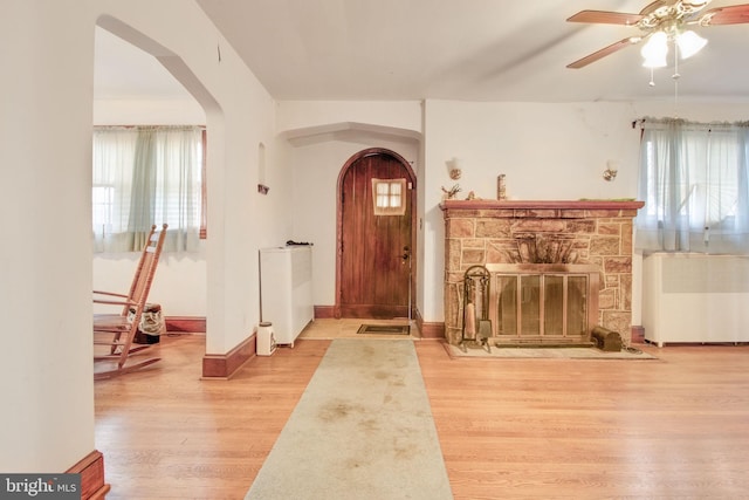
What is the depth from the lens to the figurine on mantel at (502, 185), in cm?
405.5
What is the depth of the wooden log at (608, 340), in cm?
365.6
